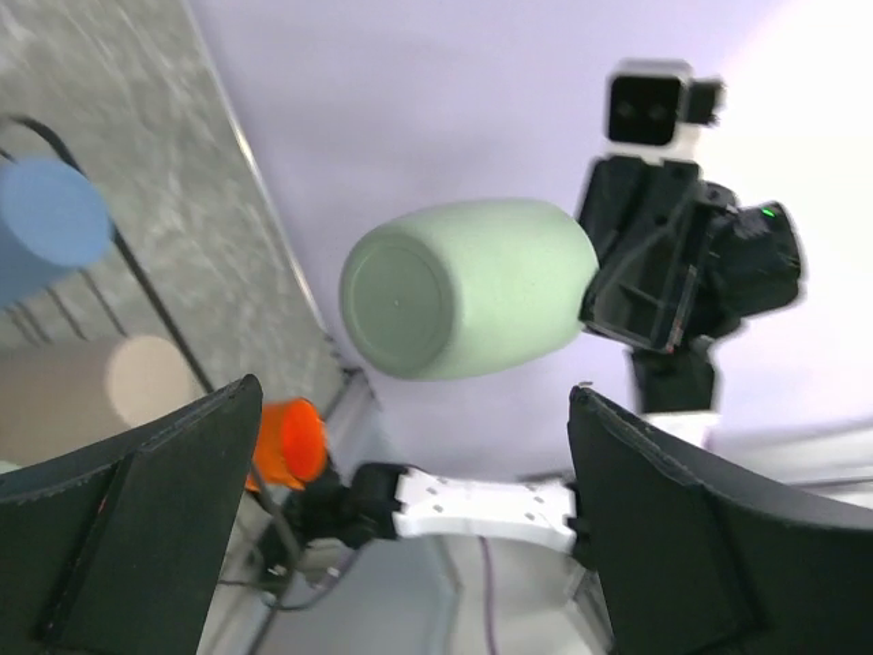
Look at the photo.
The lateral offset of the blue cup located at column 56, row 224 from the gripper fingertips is 197 millimetres to the left.
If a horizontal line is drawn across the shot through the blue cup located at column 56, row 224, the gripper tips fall below it.
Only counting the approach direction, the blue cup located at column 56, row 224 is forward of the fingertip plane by 138 millimetres.
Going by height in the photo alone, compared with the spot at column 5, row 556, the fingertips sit higher.
